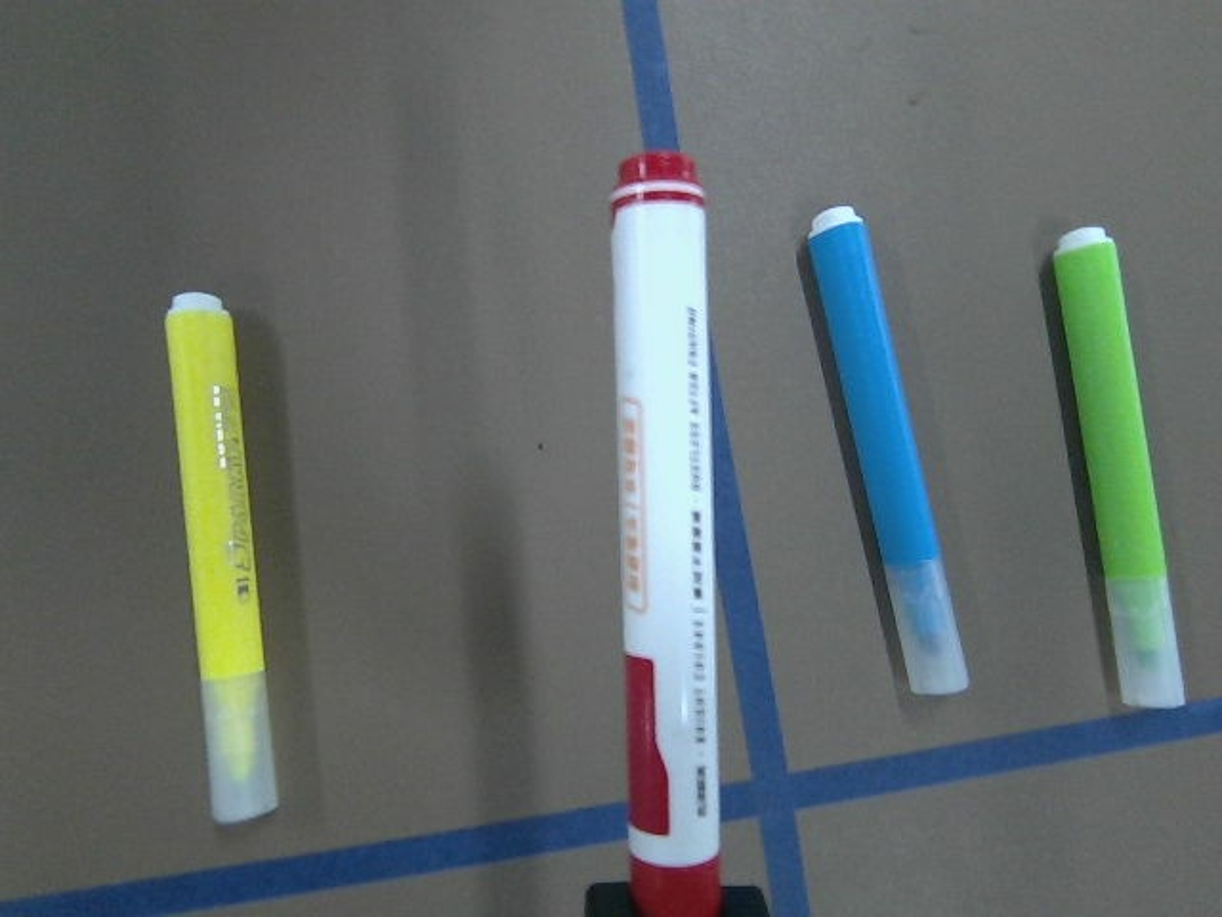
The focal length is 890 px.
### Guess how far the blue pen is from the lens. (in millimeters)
270 millimetres.

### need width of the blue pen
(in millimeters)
17 millimetres.

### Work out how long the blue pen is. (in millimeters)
149 millimetres.

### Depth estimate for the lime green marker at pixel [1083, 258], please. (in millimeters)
273 millimetres.

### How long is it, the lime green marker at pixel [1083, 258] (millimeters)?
147 millimetres.

